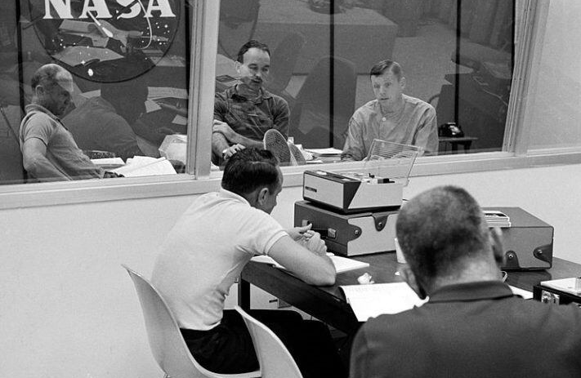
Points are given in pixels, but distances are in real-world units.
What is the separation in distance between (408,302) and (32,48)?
2169mm

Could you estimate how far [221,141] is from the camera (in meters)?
4.22

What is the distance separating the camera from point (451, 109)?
501 centimetres

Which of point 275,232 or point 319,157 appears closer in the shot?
point 275,232

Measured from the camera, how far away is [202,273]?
9.86ft

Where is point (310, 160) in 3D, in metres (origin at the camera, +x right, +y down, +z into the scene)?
(0.12, -0.16, 4.58)

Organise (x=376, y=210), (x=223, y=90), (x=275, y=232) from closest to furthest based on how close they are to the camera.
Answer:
(x=275, y=232), (x=376, y=210), (x=223, y=90)

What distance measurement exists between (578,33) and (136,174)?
3.23 m

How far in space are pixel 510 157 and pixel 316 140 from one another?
1.36 m

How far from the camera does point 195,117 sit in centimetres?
409

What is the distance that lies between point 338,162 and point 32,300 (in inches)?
74.4

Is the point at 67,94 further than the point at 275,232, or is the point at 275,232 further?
the point at 67,94

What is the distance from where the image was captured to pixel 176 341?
289 cm

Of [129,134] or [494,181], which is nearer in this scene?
[129,134]

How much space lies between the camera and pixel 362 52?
15.4 feet

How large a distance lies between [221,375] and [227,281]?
35 cm

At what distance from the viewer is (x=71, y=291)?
148 inches

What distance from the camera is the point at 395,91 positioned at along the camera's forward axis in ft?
15.8

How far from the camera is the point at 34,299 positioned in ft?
12.0

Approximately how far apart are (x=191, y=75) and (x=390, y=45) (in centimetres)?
136

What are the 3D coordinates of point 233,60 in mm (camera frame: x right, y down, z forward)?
(-304, -681, 4231)

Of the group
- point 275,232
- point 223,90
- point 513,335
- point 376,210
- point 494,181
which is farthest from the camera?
point 494,181

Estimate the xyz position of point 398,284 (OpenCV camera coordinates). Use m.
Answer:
(0.40, 0.35, 2.95)
